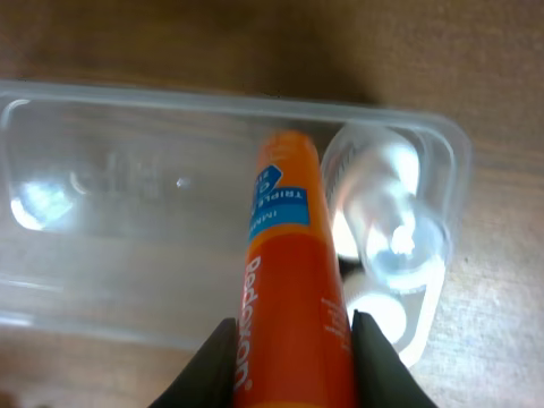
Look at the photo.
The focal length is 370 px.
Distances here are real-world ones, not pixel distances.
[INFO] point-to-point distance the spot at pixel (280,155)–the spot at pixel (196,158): 0.16 m
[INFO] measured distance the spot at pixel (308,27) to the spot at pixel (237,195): 0.13 m
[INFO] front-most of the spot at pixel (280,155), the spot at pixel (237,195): the spot at pixel (280,155)
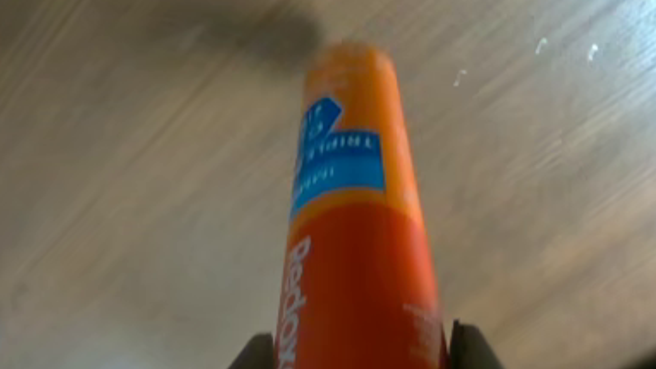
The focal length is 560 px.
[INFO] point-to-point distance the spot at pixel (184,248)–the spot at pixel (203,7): 0.10 m
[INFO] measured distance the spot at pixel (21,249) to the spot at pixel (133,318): 0.06 m
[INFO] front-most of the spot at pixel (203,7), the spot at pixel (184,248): the spot at pixel (203,7)
